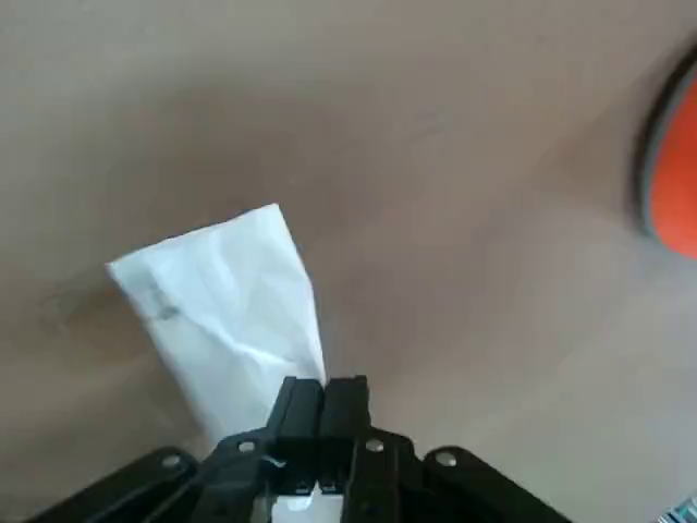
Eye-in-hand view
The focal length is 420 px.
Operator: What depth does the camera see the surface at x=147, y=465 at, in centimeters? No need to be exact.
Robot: 9 centimeters
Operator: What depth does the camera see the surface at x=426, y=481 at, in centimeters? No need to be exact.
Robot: 9 centimeters
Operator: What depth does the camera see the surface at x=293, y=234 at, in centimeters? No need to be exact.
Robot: 24 centimeters
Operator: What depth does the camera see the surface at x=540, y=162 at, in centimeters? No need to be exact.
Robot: 27 centimeters
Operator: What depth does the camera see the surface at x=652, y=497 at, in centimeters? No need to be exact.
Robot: 59 centimeters
